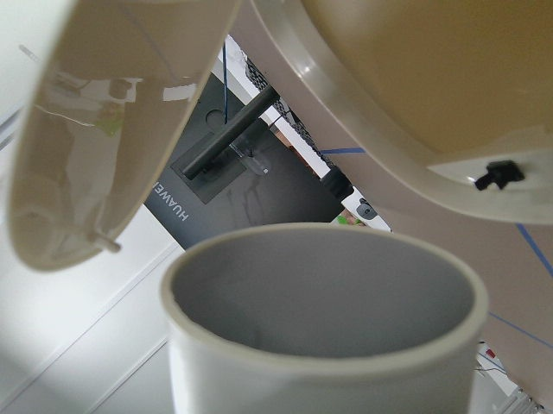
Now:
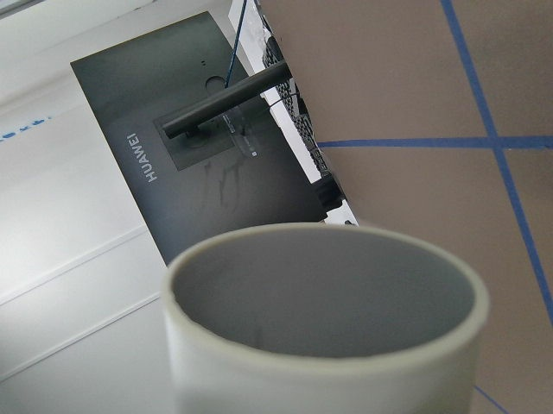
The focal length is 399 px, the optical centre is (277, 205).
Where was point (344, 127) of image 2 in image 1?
[341, 138]
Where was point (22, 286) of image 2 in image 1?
[80, 328]
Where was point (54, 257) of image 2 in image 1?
[100, 294]
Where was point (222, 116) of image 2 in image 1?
[230, 145]
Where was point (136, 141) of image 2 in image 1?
[161, 188]
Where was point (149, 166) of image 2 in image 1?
[179, 207]
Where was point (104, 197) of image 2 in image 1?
[130, 227]
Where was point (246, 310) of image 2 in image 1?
moved
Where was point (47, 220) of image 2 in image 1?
[85, 262]
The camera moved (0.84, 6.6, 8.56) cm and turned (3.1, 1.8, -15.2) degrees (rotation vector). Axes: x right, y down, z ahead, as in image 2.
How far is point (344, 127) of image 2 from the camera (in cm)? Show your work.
Same point in image 1: (341, 138)
Lens distortion: small
Without the rotation = (341, 138) rotated by (-3.1, -1.8, 15.2) degrees = (340, 177)
Disparity in y = 177 - 127 = 50 px
Pixels from centre = 177 - 205 = -28 px
Depth = (focal length * move down - pixels from centre * move ahead) / disparity = (399 * 6.6 - (-28) * 8.56) / 50 = (2633.4 - (-239.68)) / 50 = 2873.08 / 50 = 57.5 cm
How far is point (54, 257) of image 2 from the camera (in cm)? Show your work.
Same point in image 1: (100, 294)
Lens distortion: small
Without the rotation = (100, 294) rotated by (-3.1, -1.8, 15.2) degrees = (62, 265)
Disparity in x = 62 - 54 = 8 px, too small to triangulate
Depth by eye: about 241.6 cm
